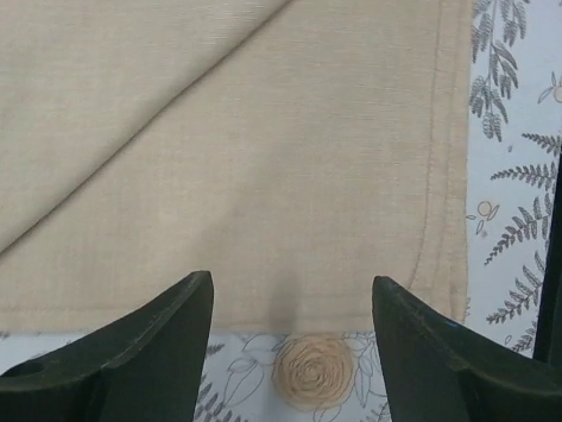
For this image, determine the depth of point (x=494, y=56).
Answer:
Estimated at 9.2 in.
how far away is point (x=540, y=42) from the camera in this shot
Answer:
The camera is 9.3 in from point (x=540, y=42).
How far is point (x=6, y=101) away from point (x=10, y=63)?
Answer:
About 0.6 in, straight-line.
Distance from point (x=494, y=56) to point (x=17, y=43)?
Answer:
Roughly 8.8 in in a straight line.
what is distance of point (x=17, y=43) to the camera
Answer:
I'd say 8.0 in.
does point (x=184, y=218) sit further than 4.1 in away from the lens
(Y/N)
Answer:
Y.
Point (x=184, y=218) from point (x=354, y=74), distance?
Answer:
About 4.1 in.
